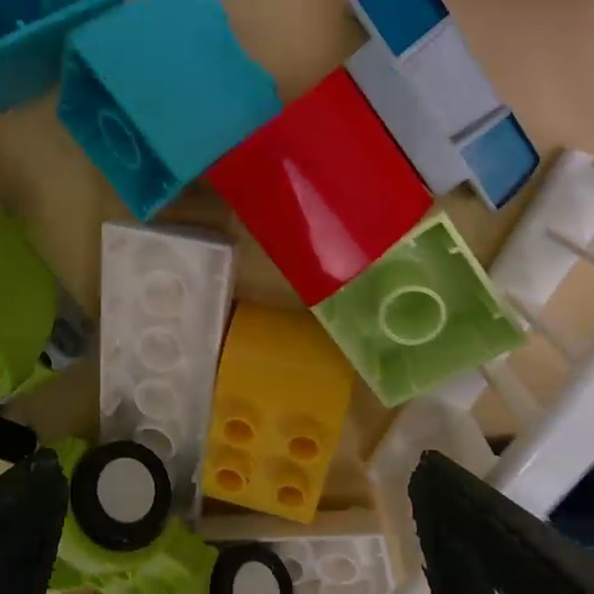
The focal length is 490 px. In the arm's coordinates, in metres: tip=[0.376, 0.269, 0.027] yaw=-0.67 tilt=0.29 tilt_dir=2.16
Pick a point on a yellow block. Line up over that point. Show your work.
Yellow block: at (280, 408)
Spot straight below the gripper: (265, 405)
Gap right in the picture: about 0.004 m
Gap up in the picture: about 0.000 m
Picture right, in the arm's axes = (cos(yaw), sin(yaw)) = (cos(-0.67), sin(-0.67)) = (0.784, -0.621)
Picture up, in the arm's axes = (-sin(yaw), cos(yaw)) = (0.621, 0.784)
Move = gap right * picture right + gap up * picture up = 0.004 * (0.784, -0.621) + 0.000 * (0.621, 0.784) = (0.003, -0.002) m
Target = tip + move = (0.376, 0.269) + (0.003, -0.002) = (0.379, 0.267) m
Length of the move = sqrt(0.003^2 + (-0.002)^2) = 0.004 m
Lined up already (within 0.02 m)? 0.004 < 0.02, so yes
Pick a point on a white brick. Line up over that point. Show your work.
White brick: at (161, 334)
Spot straight below the gripper: (265, 405)
Gap right in the picture: about -0.028 m
Gap up in the picture: about 0.013 m
Picture right, in the arm's axes = (cos(yaw), sin(yaw)) = (cos(-0.67), sin(-0.67)) = (0.784, -0.621)
Picture up, in the arm's axes = (-sin(yaw), cos(yaw)) = (0.621, 0.784)
Move = gap right * picture right + gap up * picture up = -0.028 * (0.784, -0.621) + 0.013 * (0.621, 0.784) = (-0.014, 0.028) m
Target = tip + move = (0.376, 0.269) + (-0.014, 0.028) = (0.362, 0.297) m
Length of the move = sqrt((-0.014)^2 + 0.028^2) = 0.031 m
Lined up already (within 0.02 m)? 0.031 >= 0.02, so no
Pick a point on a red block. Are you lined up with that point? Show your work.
Red block: at (322, 185)
Spot straight below the gripper: (265, 405)
Gap right in the picture: about 0.012 m
Gap up in the picture: about 0.054 m
Picture right, in the arm's axes = (cos(yaw), sin(yaw)) = (cos(-0.67), sin(-0.67)) = (0.784, -0.621)
Picture up, in the arm's axes = (-sin(yaw), cos(yaw)) = (0.621, 0.784)
Move = gap right * picture right + gap up * picture up = 0.012 * (0.784, -0.621) + 0.054 * (0.621, 0.784) = (0.043, 0.035) m
Target = tip + move = (0.376, 0.269) + (0.043, 0.035) = (0.419, 0.304) m
Length of the move = sqrt(0.043^2 + 0.035^2) = 0.055 m
Lined up (within 0.02 m)? 0.055 >= 0.02, so no
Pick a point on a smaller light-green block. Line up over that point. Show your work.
Smaller light-green block: at (421, 308)
Spot straight below the gripper: (265, 405)
Gap right in the picture: about 0.032 m
Gap up in the picture: about 0.028 m
Picture right, in the arm's axes = (cos(yaw), sin(yaw)) = (cos(-0.67), sin(-0.67)) = (0.784, -0.621)
Picture up, in the arm's axes = (-sin(yaw), cos(yaw)) = (0.621, 0.784)
Move = gap right * picture right + gap up * picture up = 0.032 * (0.784, -0.621) + 0.028 * (0.621, 0.784) = (0.042, 0.002) m
Target = tip + move = (0.376, 0.269) + (0.042, 0.002) = (0.418, 0.271) m
Length of the move = sqrt(0.042^2 + 0.002^2) = 0.042 m
Lined up already (within 0.02 m)? 0.042 >= 0.02, so no
